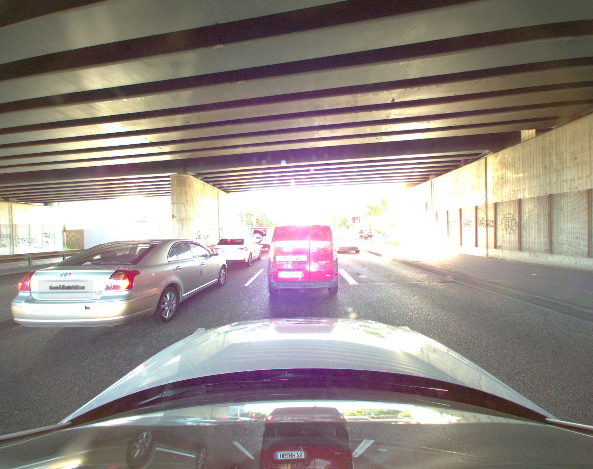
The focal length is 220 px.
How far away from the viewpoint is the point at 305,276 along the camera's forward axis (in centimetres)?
518

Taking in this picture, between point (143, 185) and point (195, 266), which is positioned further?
point (143, 185)

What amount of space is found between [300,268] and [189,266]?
2.37 metres

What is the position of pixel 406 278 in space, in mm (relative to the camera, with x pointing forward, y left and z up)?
(7179, -3438, -1452)

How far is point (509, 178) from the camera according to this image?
9075 mm

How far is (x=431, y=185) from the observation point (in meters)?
14.5

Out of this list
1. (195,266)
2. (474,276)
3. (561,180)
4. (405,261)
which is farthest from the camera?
(405,261)

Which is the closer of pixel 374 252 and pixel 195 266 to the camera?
pixel 195 266

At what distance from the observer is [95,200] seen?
22.3 metres

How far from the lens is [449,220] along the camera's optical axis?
42.0 feet

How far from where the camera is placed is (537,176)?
8018mm

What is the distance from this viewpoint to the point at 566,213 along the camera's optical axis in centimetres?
714

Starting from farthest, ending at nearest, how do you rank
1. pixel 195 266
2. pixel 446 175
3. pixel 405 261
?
pixel 446 175 → pixel 405 261 → pixel 195 266

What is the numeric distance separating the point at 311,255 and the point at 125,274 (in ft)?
11.2

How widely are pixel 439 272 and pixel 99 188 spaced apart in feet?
77.5

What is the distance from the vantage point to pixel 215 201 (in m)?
16.3

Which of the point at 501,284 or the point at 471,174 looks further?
the point at 471,174

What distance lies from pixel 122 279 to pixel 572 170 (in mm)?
11921

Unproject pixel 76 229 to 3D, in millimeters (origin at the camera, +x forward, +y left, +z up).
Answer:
(26984, 27299, 412)

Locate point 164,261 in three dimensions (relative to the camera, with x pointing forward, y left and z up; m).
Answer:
(3.95, 2.42, -0.49)

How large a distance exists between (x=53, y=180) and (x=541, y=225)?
26.1 meters

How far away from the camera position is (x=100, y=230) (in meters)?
29.0

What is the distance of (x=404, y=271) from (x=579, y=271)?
4544mm
